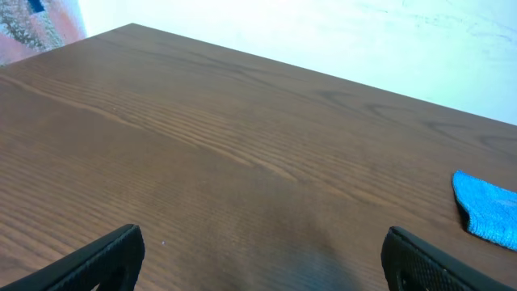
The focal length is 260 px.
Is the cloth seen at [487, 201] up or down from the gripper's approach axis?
Down.
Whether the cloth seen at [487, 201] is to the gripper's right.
Yes.
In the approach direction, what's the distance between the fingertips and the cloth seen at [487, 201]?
20.0 cm.
